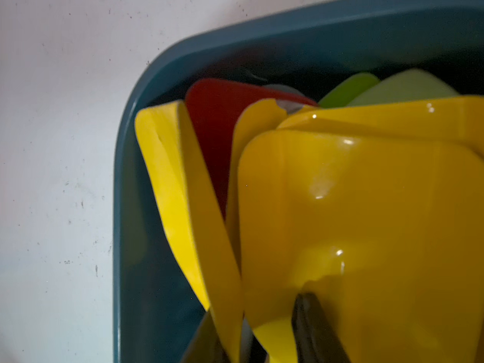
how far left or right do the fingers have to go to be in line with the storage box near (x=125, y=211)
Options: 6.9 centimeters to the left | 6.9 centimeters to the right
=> 6.9 centimeters to the left
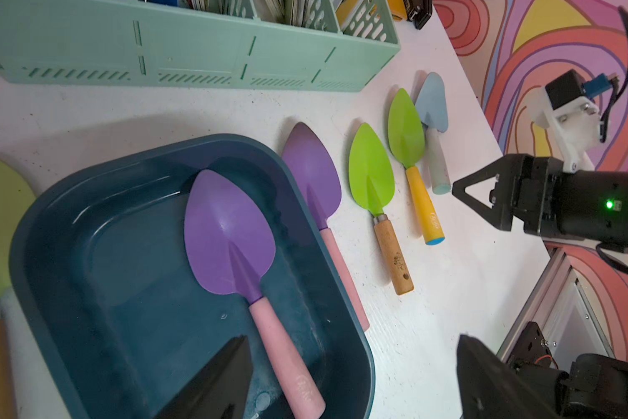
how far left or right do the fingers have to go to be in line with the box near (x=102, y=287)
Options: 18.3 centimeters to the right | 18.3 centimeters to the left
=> 18.3 centimeters to the left
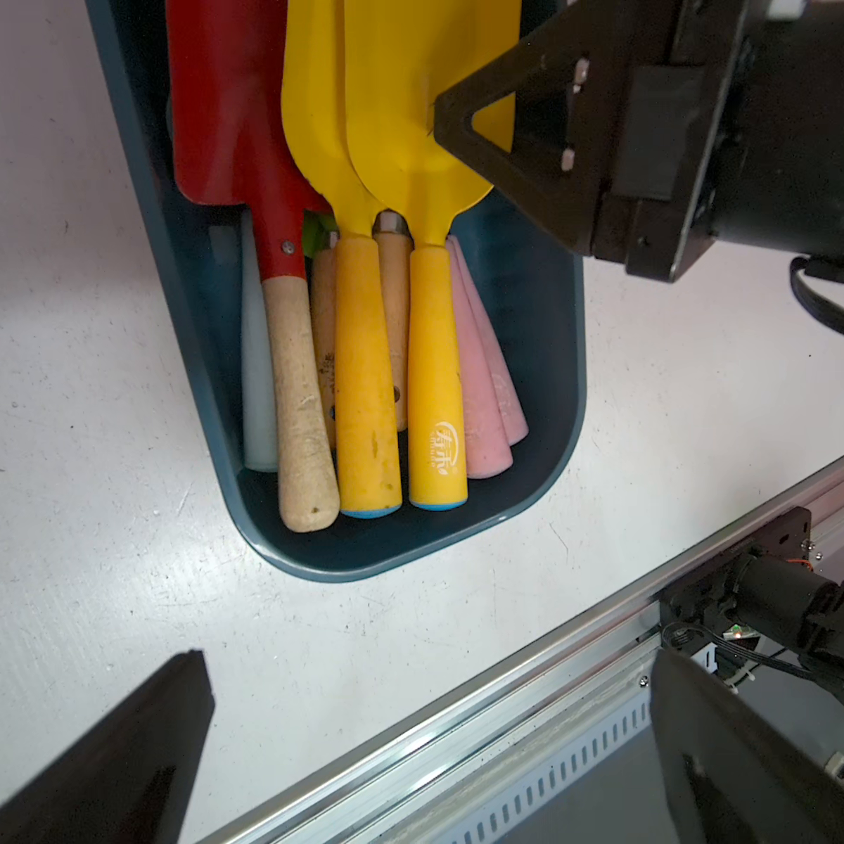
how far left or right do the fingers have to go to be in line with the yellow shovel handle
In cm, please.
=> 0.4 centimeters to the right
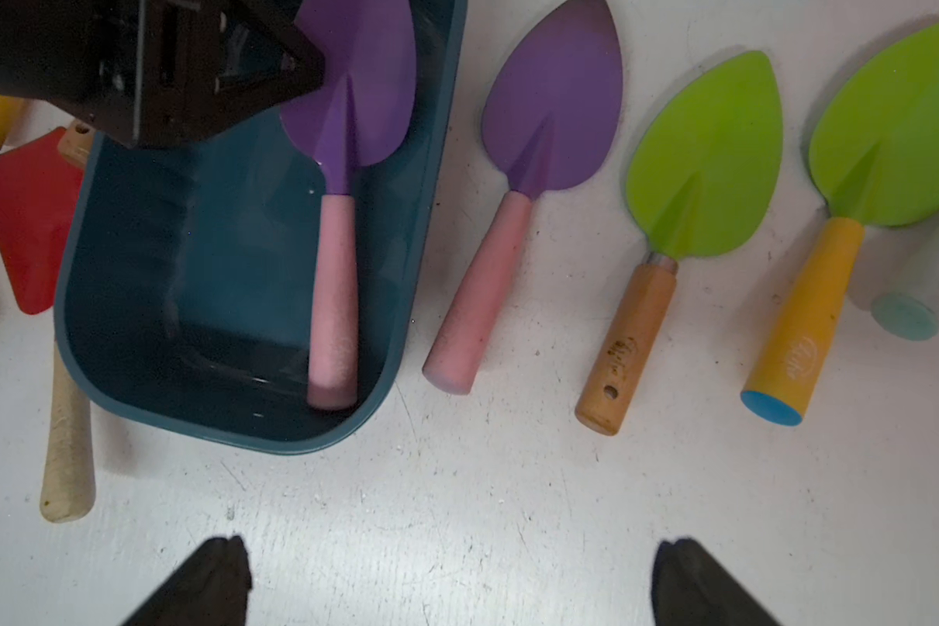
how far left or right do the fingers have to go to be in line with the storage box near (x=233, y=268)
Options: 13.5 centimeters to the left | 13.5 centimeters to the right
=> 13.5 centimeters to the left
